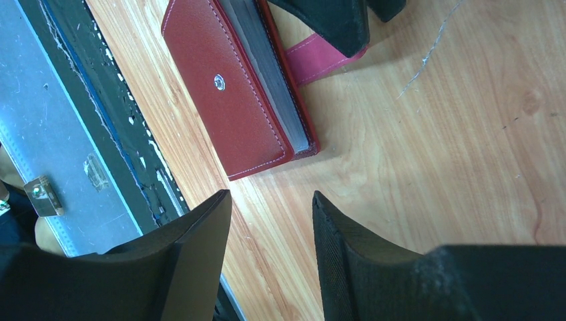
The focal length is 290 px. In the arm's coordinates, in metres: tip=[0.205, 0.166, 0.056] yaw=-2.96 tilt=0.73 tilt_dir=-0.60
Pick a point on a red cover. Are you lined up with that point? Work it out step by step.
Red cover: pixel (250, 142)
Where the gripper would land if lowered vertically: (307, 168)
Offset right in the image ≈ -0.017 m
Offset up in the image ≈ 0.025 m
Image right, in the arm's axes = (cos(yaw), sin(yaw)) = (cos(-2.96), sin(-2.96)) = (-0.984, -0.181)
Image up, in the arm's axes = (-sin(yaw), cos(yaw)) = (0.181, -0.984)
Move = offset right × image right + offset up × image up = -0.017 × (-0.984, -0.181) + 0.025 × (0.181, -0.984) = (0.021, -0.022) m
New position = tip + move = (0.205, 0.166) + (0.021, -0.022) = (0.226, 0.144) m
Length of the move = √(0.021² + (-0.022)²) = 0.030 m
Lined up (within 0.02 m)? 0.030 ≥ 0.02, so no
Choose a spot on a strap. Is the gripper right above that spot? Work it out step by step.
Strap: pixel (315, 58)
Where the gripper would land if lowered vertically: (307, 168)
Offset right in the image ≈ 0.005 m
Offset up in the image ≈ 0.067 m
Image right, in the arm's axes = (cos(yaw), sin(yaw)) = (cos(-2.96), sin(-2.96)) = (-0.984, -0.181)
Image up, in the arm's axes = (-sin(yaw), cos(yaw)) = (0.181, -0.984)
Move = offset right × image right + offset up × image up = 0.005 × (-0.984, -0.181) + 0.067 × (0.181, -0.984) = (0.007, -0.067) m
New position = tip + move = (0.205, 0.166) + (0.007, -0.067) = (0.212, 0.099) m
Length of the move = √(0.007² + (-0.067)²) = 0.067 m
Lined up (within 0.02 m)? 0.067 ≥ 0.02, so no
